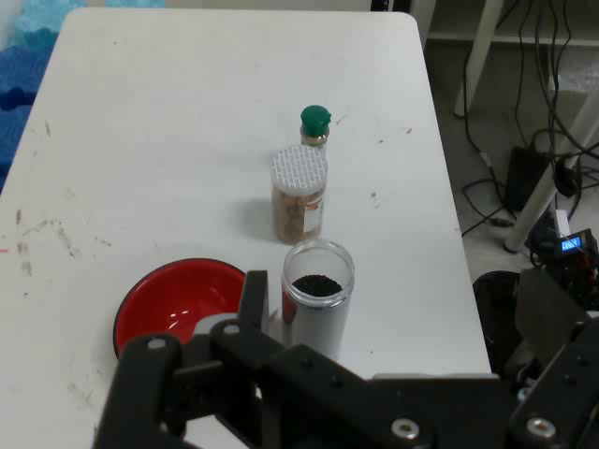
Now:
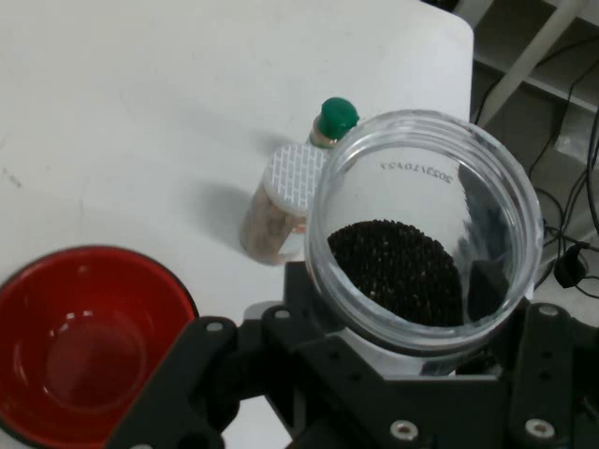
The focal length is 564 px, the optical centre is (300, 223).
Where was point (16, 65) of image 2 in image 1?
[80, 164]
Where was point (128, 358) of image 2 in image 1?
hidden
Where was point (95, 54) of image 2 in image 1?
[131, 138]
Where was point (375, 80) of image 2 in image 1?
[344, 85]
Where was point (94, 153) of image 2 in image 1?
[152, 206]
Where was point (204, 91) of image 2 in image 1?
[216, 137]
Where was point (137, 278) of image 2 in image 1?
[207, 276]
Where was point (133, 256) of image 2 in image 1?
[200, 261]
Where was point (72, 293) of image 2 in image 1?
[167, 300]
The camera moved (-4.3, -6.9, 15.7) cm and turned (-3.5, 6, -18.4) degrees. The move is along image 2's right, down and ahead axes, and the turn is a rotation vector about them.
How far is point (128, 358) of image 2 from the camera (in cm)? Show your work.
Same point in image 1: hidden, so can't triangulate
Estimated depth ≈ 46.7 cm
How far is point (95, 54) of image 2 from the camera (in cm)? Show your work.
Same point in image 1: (131, 138)
Lens distortion: small
With the camera's turn undone = (131, 138) rotated by (3.5, -6, 18.4) degrees = (106, 38)
Parallax in y = 38 - 54 = -16 px
Pixels from centre = 38 - 223 = -185 px
Depth = (focal length × move down - pixels from centre × move ahead) / parallax = (564 × (-6.9) - (-185) × 15.7) / (-16) = (-3891.6 - (-2904.5)) / (-16) = -987.1 / (-16) = 61.7 cm
